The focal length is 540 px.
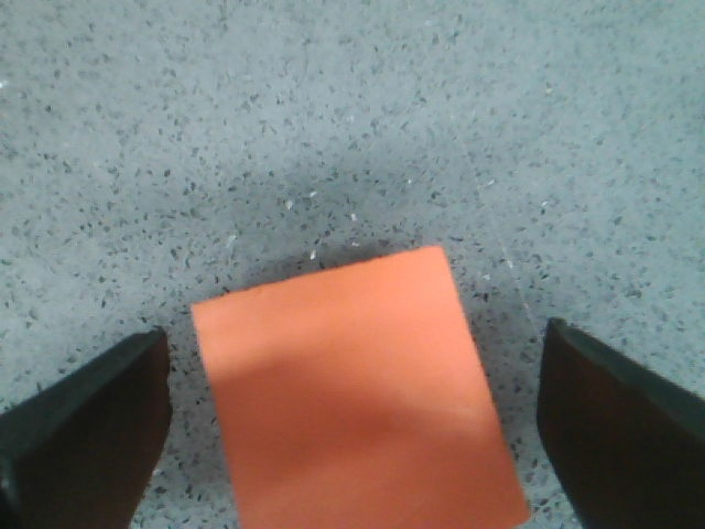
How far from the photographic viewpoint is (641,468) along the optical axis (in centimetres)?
7.8

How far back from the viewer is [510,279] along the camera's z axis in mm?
195

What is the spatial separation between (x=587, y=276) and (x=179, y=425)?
149mm

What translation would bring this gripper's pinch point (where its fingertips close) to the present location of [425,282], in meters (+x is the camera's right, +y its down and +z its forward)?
(0.017, -0.024, 0.006)

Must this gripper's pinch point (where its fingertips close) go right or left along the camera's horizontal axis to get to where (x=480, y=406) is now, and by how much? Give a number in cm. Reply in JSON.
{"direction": "right", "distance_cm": 2.7}

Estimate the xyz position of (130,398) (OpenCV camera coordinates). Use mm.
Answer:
(-37, 26, 92)

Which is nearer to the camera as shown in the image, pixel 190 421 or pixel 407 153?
pixel 190 421

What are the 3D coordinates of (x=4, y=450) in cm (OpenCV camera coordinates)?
(-4.5, 2.7, 7.0)

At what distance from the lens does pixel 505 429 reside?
0.583 feet

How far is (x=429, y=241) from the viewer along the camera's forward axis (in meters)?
0.193

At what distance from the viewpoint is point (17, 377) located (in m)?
0.157

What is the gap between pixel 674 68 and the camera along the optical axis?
24.1cm

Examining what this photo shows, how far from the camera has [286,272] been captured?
18.0 cm

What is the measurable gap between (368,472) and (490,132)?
14.5 cm

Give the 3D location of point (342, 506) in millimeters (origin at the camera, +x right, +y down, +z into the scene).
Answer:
(-2, 51, 106)

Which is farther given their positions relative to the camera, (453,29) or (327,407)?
(453,29)

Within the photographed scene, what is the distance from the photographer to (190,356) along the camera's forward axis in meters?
0.167

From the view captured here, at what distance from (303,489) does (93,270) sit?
4.05 inches

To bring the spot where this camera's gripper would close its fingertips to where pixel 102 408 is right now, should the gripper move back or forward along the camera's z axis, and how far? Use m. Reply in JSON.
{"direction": "back", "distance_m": 0.031}

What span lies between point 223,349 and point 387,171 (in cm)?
10.7

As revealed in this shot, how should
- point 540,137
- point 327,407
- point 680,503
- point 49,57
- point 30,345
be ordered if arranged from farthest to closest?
1. point 540,137
2. point 49,57
3. point 30,345
4. point 327,407
5. point 680,503

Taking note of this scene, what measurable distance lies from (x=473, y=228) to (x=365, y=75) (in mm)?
71

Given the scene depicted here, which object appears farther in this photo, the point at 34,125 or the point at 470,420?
the point at 34,125

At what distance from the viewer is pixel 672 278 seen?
0.681 feet

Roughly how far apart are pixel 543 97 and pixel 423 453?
0.163 m

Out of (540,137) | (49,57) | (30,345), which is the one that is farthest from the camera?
(540,137)

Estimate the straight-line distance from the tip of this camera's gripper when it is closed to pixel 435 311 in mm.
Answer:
26
